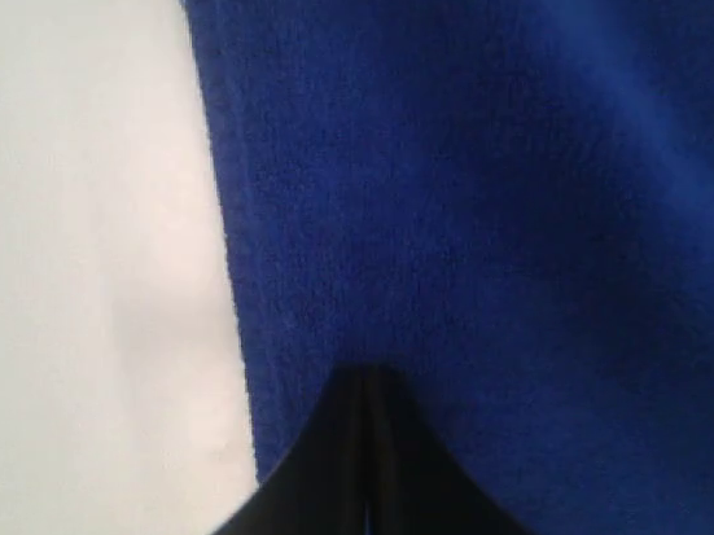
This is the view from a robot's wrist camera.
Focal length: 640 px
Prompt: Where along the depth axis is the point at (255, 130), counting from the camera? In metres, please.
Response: About 0.110 m

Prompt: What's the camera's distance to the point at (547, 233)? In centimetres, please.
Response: About 11.4 cm

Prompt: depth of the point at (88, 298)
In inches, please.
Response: About 5.0 in

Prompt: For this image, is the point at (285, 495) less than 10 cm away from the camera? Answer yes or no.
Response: Yes

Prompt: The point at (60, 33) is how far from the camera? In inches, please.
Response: About 4.7 in

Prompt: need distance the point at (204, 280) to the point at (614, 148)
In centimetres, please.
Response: About 8.0 cm

